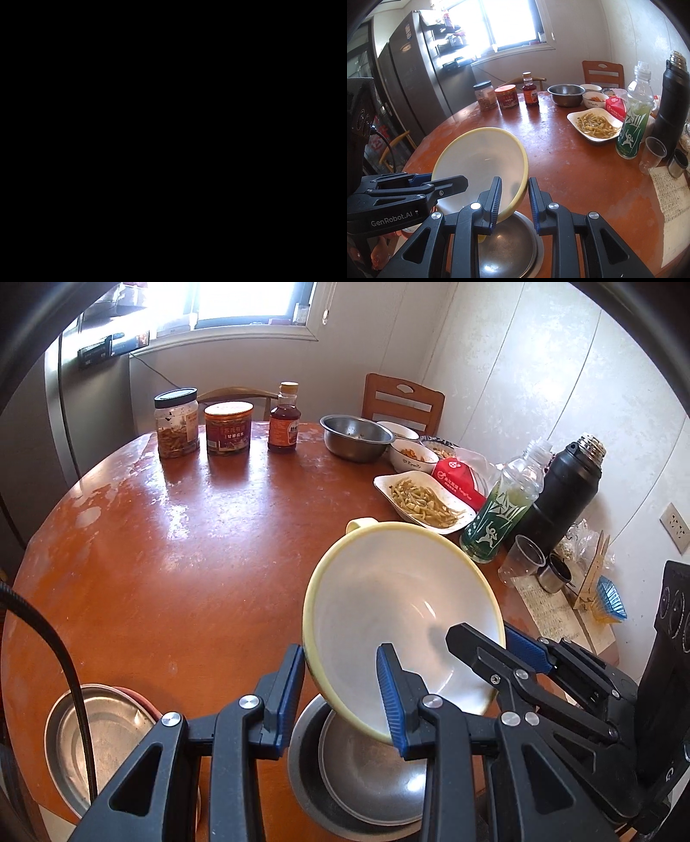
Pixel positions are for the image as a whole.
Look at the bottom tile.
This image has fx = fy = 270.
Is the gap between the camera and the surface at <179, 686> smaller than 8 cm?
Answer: no
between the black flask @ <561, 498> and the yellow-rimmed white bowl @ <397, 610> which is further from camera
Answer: the black flask
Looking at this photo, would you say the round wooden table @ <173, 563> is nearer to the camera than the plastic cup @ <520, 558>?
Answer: yes
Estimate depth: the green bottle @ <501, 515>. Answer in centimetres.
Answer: 33.4 cm
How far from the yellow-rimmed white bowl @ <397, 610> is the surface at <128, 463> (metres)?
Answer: 0.625 m
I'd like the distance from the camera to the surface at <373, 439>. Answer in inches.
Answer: 21.6 in
